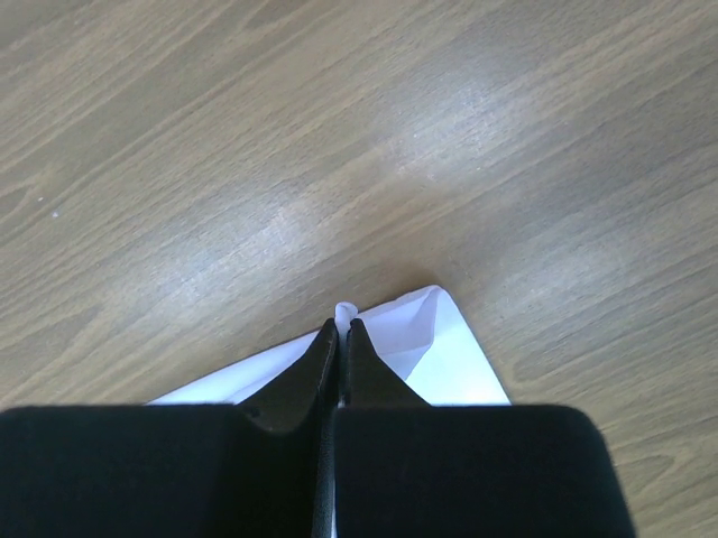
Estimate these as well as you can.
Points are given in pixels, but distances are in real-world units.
The Euclidean distance from the point at (x=695, y=277) to the point at (x=386, y=469) measures 23.1cm.
Of the point at (x=502, y=239) and the point at (x=104, y=385), the one farther from the camera is the point at (x=104, y=385).
As the crow flies, the point at (x=502, y=239) to the point at (x=104, y=385) is 22.9cm.
Straight-line distance, the point at (x=302, y=57) to the point at (x=693, y=503): 29.4cm.
The z-distance from the camera to the point at (x=302, y=57) is 20.4cm.
